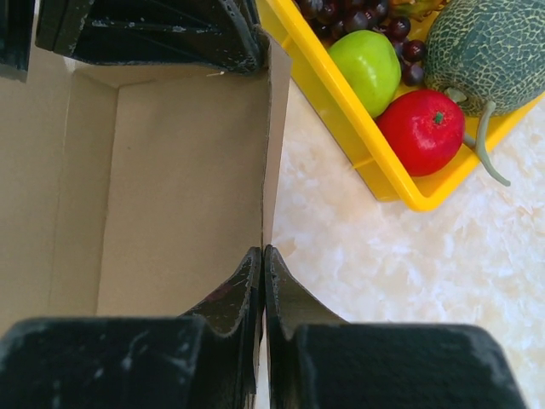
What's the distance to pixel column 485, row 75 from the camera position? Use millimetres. 280 millimetres
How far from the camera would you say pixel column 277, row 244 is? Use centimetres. 29.2 centimetres
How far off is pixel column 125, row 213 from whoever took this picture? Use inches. 7.6 inches
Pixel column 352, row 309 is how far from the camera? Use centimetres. 30.8 centimetres
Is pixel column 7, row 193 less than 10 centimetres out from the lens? No
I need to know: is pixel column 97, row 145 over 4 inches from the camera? Yes
